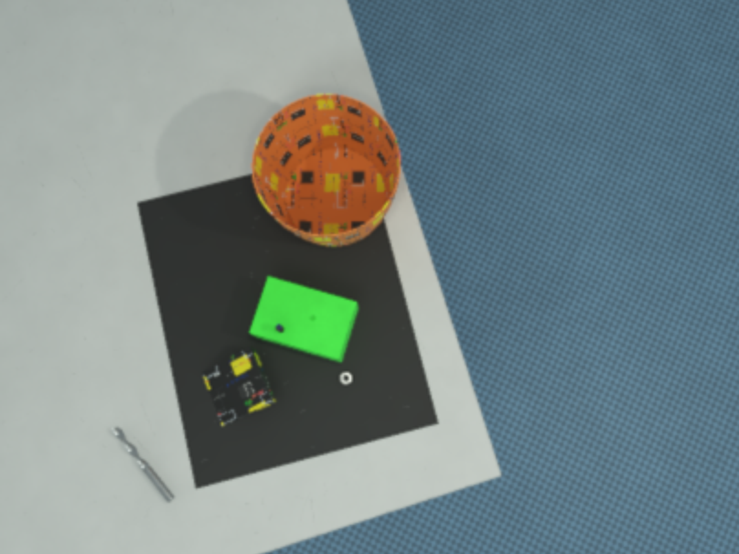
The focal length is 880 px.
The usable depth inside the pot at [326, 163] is 142 mm.
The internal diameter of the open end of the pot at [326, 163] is 172 mm.
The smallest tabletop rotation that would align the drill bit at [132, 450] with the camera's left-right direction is 49°.
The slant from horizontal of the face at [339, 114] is 83°.
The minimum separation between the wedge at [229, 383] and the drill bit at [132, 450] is 98 mm.
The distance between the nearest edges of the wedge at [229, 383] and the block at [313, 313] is 15 mm.
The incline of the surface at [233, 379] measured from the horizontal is 28°.
